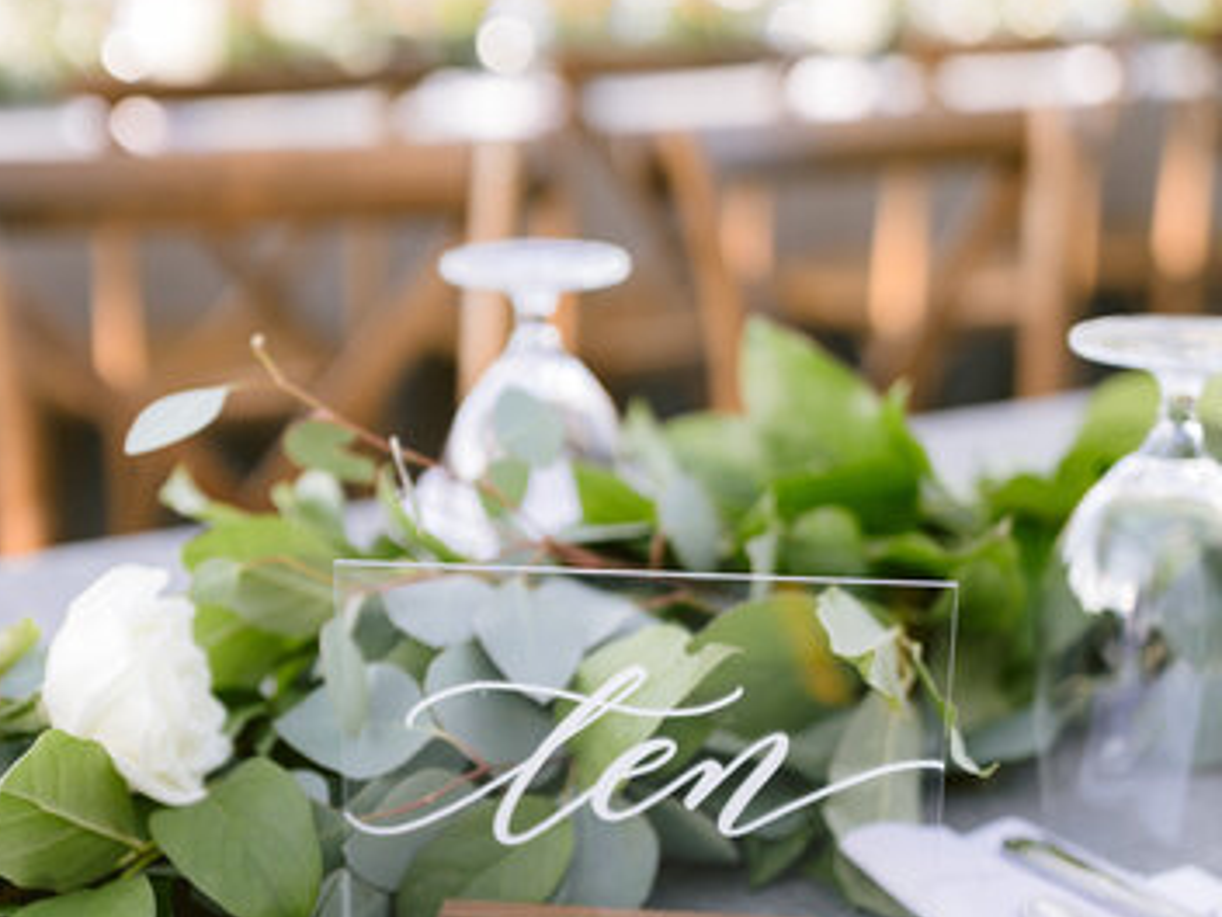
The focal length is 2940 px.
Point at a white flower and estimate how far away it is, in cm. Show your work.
Pixel: (137, 686)
Opposite edges: (95, 585), (185, 804)
Size in the image = sqrt((185 - 95)^2 + (804 - 585)^2) = 237 px
True size ≈ 7.3 cm
Depth = focal length * true size / size in the image = 2940 * 7.3 / 237 = 90.6 cm
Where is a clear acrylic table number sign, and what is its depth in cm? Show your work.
Pixel: (630, 745)
Opposite edges: (324, 752), (942, 738)
Size in the image = sqrt((942 - 324)^2 + (752 - 738)^2) = 618 px
True size ≈ 19.9 cm
Depth = focal length * true size / size in the image = 2940 * 19.9 / 618 = 94.7 cm
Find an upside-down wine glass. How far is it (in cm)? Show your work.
Pixel: (529, 376)
Opposite edges: (491, 554), (557, 237)
Size in the image = sqrt((557 - 491)^2 + (554 - 237)^2) = 324 px
True size ≈ 12.4 cm
Depth = focal length * true size / size in the image = 2940 * 12.4 / 324 = 112.5 cm
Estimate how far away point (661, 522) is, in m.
1.055
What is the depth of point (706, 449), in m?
1.145
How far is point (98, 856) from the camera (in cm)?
90.6
